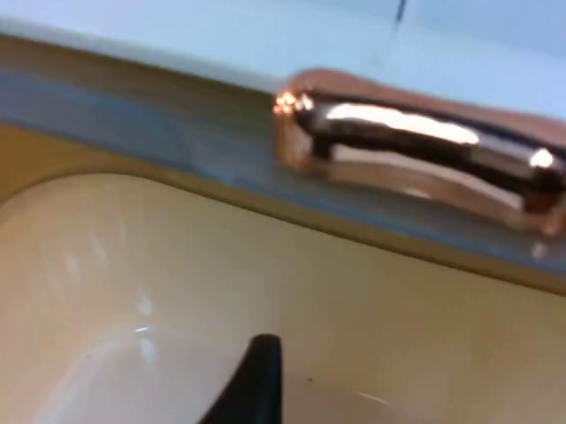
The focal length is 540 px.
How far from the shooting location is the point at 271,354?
104 mm

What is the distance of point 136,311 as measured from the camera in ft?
1.180

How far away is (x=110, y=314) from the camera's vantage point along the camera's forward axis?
0.356 meters

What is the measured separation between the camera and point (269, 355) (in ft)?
0.338

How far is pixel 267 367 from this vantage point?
0.097m

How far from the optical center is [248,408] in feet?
0.272

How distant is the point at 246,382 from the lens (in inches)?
3.63

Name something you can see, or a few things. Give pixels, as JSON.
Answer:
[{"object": "shiny clasp", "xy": [416, 142]}, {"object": "box", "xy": [178, 266]}]
